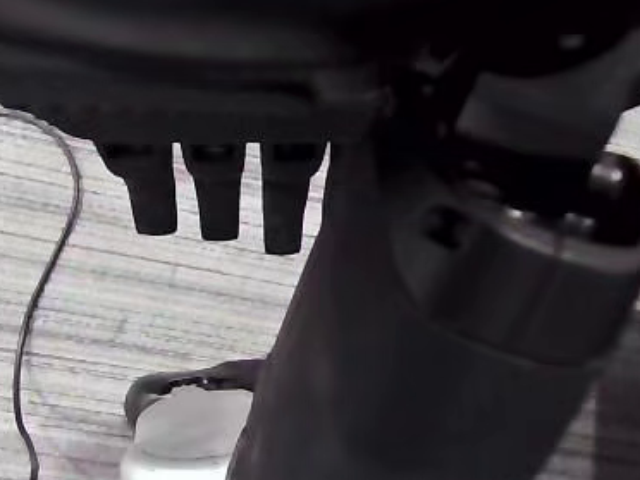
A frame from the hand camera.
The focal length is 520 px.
How far is pixel (x=138, y=131) located from pixel (x=412, y=422) in inches? Answer: 2.0
How far is pixel (x=369, y=270) located from pixel (x=484, y=341) in inches? Answer: 0.6
How far is pixel (x=635, y=420) located from pixel (x=374, y=363) in inches? Answer: 27.9
Depth check: which is nearer the camera, pixel (x=635, y=420) or pixel (x=369, y=270)? Answer: pixel (x=369, y=270)
